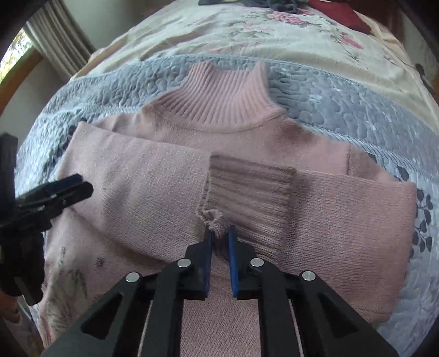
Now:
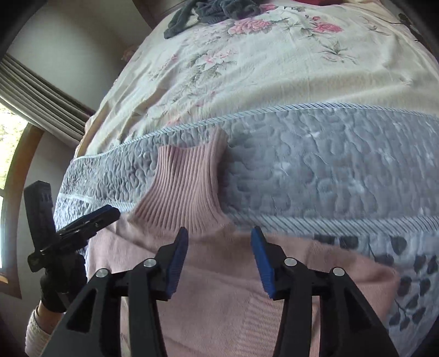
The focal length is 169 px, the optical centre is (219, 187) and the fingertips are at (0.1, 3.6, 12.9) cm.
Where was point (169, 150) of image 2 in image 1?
[207, 65]
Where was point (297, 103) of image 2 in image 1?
[325, 70]
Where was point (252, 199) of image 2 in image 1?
[291, 111]
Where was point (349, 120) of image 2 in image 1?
[362, 91]
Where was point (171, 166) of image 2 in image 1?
[206, 76]
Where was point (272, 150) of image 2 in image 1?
[306, 88]
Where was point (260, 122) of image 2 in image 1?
[295, 71]
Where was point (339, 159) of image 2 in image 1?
[357, 106]
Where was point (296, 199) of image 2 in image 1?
[328, 118]
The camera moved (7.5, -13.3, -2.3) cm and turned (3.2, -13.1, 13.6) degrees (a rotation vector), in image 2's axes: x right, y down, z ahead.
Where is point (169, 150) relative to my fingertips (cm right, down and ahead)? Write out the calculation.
In image 1: (207, 65)
Lens distortion: too large to triangulate
Depth ≈ 27.9 cm
Right of the camera ≈ -8.7 cm
Down from the camera ≈ -6.3 cm
From the fingertips = (right, down, depth) - fingertips = (-8.7, -6.3, 27.9) - (0.1, 3.6, 12.9) = (-8.8, -9.9, 15.0) cm
Between the fingers? no
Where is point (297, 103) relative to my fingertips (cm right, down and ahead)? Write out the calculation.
In image 1: (325, 70)
Lens distortion: too large to triangulate
Depth ≈ 20.7 cm
Right of the camera ≈ 11.4 cm
Down from the camera ≈ -12.2 cm
From the fingertips = (right, down, depth) - fingertips = (11.4, -12.2, 20.7) - (0.1, 3.6, 12.9) = (11.3, -15.8, 7.8) cm
Between the fingers? no
